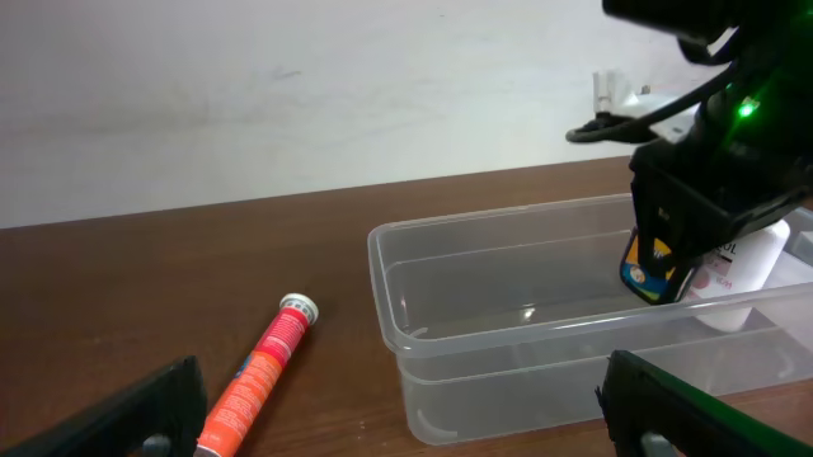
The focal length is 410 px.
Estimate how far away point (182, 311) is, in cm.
39.5
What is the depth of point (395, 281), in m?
0.328
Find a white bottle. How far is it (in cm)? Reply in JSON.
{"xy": [738, 265], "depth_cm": 30.2}
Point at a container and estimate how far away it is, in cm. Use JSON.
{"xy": [510, 310], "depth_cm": 36.9}
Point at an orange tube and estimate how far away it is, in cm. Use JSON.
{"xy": [230, 419], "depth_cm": 25.9}
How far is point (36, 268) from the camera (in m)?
0.478
